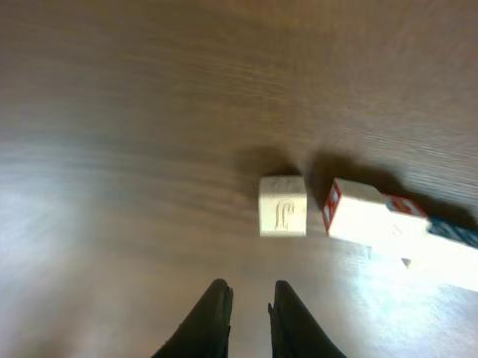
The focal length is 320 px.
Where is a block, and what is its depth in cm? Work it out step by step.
Location: (282, 189)
Edges: (282, 176), (282, 236)
Apparent size = 236 - 176 = 60 px
True size ≈ 4.1 cm
Depth = focal length * true size / apparent size = 320 * 4.1 / 60 = 21.9 cm
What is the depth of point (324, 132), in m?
0.217
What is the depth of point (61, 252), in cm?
27.4
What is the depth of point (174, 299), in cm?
28.5
